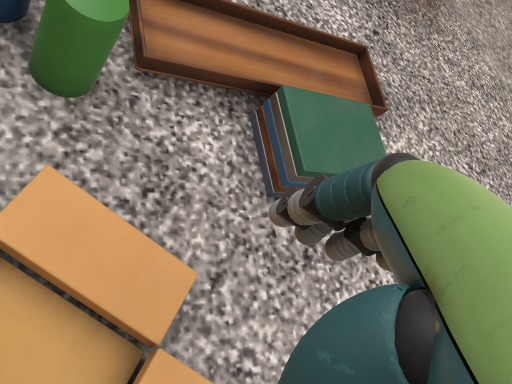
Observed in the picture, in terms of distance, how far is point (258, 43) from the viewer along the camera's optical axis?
523 mm

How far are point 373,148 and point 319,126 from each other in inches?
2.78

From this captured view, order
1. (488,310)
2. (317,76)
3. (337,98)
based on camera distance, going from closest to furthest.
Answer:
1. (488,310)
2. (337,98)
3. (317,76)

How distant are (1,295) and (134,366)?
0.096 metres

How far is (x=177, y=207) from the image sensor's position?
1.281ft

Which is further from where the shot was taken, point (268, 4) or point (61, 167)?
point (268, 4)

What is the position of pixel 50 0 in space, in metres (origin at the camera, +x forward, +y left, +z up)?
(0.309, 0.135, 0.126)

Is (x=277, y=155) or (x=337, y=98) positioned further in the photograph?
(x=337, y=98)

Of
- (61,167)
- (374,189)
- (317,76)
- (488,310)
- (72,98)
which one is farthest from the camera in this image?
(317,76)

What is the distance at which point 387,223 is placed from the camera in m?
0.117

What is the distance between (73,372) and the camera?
294 millimetres

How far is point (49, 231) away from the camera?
0.298 meters

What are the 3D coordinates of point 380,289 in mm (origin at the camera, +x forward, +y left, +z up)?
(102, -27, -21)

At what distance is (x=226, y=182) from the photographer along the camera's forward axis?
430 millimetres

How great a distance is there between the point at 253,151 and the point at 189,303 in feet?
0.557

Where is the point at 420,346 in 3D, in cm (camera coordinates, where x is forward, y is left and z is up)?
(8.9, -3.1, -2.9)

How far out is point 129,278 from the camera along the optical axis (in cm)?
31.4

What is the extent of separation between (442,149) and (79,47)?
0.524 m

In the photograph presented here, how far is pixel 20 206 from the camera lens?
294mm

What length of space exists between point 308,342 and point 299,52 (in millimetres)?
497

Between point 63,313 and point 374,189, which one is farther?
point 63,313

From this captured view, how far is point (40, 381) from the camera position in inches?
11.13

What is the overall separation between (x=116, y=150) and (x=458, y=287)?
0.333 m
